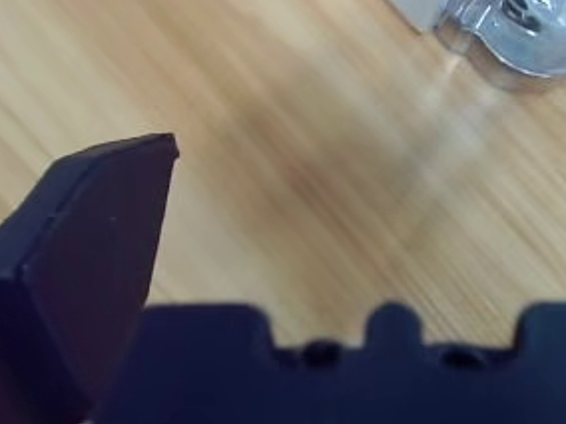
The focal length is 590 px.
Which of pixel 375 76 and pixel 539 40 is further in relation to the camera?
pixel 375 76

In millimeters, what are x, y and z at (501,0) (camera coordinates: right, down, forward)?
(88, -86, 224)

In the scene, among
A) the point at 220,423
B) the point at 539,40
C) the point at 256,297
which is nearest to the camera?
the point at 220,423

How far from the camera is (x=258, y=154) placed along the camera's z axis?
0.937ft

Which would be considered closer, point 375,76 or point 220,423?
point 220,423

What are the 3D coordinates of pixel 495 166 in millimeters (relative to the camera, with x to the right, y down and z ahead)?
(104, -22, 279)

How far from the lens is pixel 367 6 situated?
292 mm

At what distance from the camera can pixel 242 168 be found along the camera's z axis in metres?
0.285

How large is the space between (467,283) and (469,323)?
0.060 feet

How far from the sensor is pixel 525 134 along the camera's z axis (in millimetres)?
280

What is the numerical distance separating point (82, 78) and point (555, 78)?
0.223 metres

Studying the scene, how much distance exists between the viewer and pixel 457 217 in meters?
0.277

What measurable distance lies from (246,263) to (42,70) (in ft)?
0.429

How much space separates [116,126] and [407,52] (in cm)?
14.3

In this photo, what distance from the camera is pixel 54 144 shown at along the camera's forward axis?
29.1cm

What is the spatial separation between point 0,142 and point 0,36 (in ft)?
0.167

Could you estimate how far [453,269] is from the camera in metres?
0.274

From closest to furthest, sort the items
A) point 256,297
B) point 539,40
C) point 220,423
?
1. point 220,423
2. point 539,40
3. point 256,297

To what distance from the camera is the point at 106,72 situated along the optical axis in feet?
0.964

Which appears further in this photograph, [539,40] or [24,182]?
[24,182]

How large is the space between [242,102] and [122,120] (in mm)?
55

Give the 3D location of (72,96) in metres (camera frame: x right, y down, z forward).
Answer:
(-0.096, -0.054, 0.293)

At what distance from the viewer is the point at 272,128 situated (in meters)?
0.287
